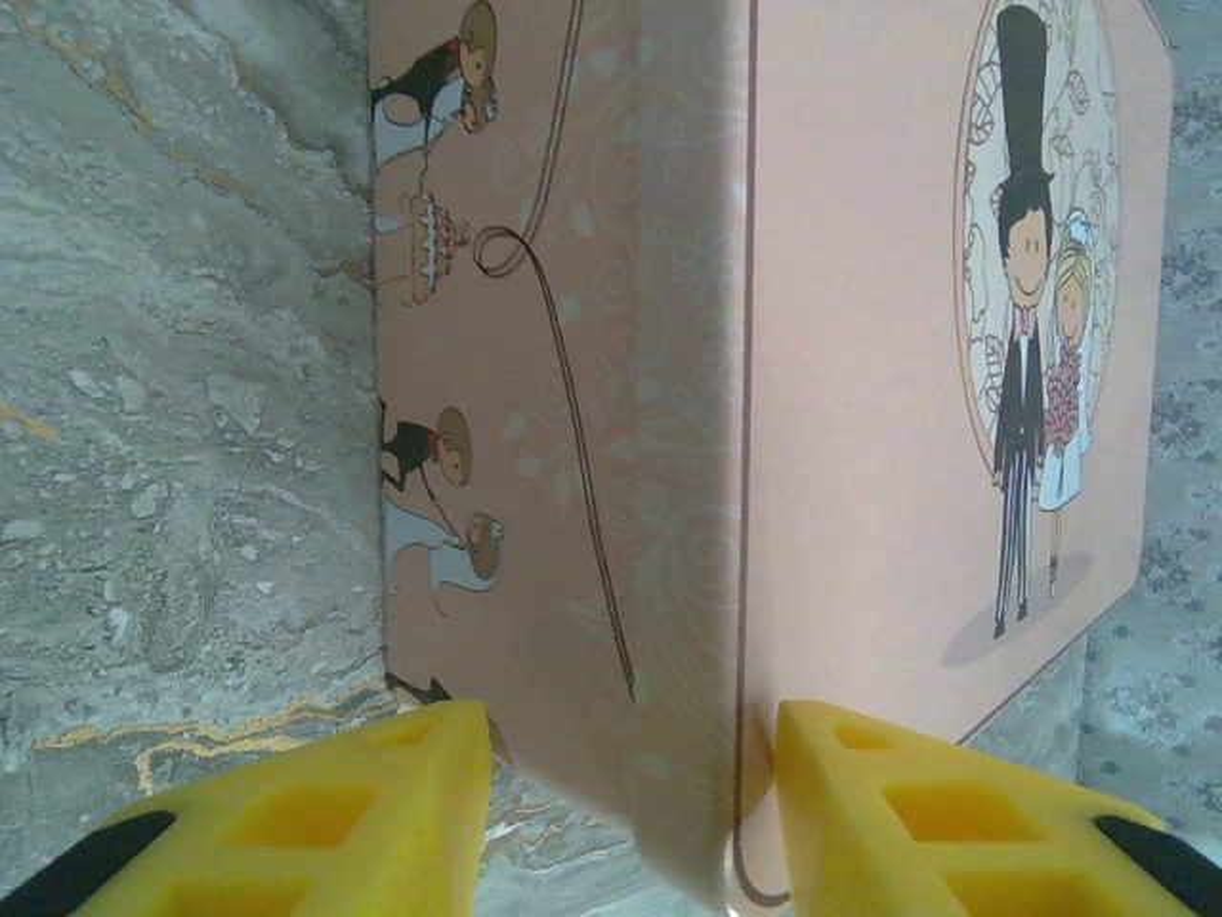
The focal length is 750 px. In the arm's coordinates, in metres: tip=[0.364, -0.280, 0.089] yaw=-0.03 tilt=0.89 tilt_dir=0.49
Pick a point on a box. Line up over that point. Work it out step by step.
Box: at (898, 383)
Where the gripper would land: (630, 741)
Error right in the image ~ 0.048 m
Error up in the image ~ 0.045 m
Image right, in the arm's axes = (cos(yaw), sin(yaw)) = (cos(-0.03), sin(-0.03)) = (1.000, -0.030)
Image up, in the arm's axes = (-sin(yaw), cos(yaw)) = (0.030, 1.000)
Move = error right * image right + error up * image up = 0.048 * (1.000, -0.030) + 0.045 * (0.030, 1.000) = (0.049, 0.044) m
New position = tip + move = (0.364, -0.280) + (0.049, 0.044) = (0.413, -0.236) m
Length of the move = sqrt(0.049**2 + 0.044**2) = 0.066 m
Already lined up (within 0.02 m)? 0.066 >= 0.02, so no
